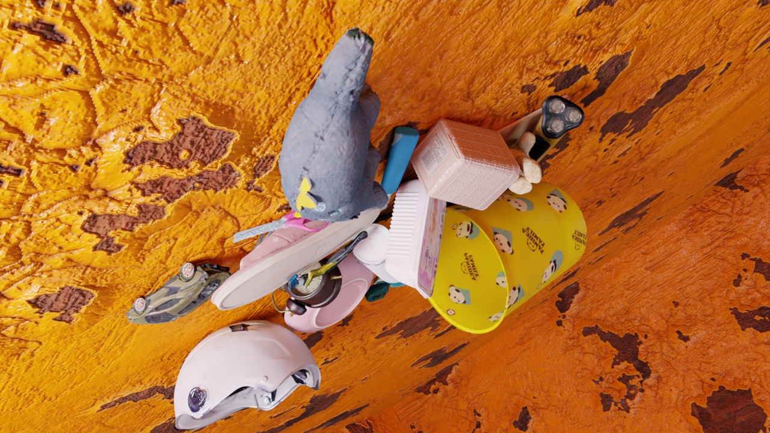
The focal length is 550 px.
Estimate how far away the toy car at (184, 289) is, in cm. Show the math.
Opposite edges: (136, 324), (217, 264)
True size parallel to the image plane ~ 13.6 cm
Size in the image = sqrt((217 - 136)**2 + (324 - 264)**2) = 101 px
Distance from the camera = focal length * true size / size in the image = 550 * 13.6 / 101 = 74.1 cm
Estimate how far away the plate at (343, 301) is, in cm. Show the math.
Opposite edges: (297, 331), (366, 267)
True size parallel to the image plane ~ 16.8 cm
Size in the image = sqrt((366 - 297)**2 + (331 - 267)**2) = 94 px
Distance from the camera = focal length * true size / size in the image = 550 * 16.8 / 94 = 98.3 cm
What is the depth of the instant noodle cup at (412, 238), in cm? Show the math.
Opposite edges: (421, 182), (404, 283)
True size parallel to the image plane ~ 15.6 cm
Size in the image = sqrt((421 - 404)**2 + (283 - 182)**2) = 102 px
Distance from the camera = focal length * true size / size in the image = 550 * 15.6 / 102 = 84.1 cm
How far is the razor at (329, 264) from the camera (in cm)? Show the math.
Opposite edges: (287, 287), (367, 235)
True size parallel to the image plane ~ 13.8 cm
Size in the image = sqrt((367 - 287)**2 + (287 - 235)**2) = 95 px
Distance from the camera = focal length * true size / size in the image = 550 * 13.8 / 95 = 79.9 cm
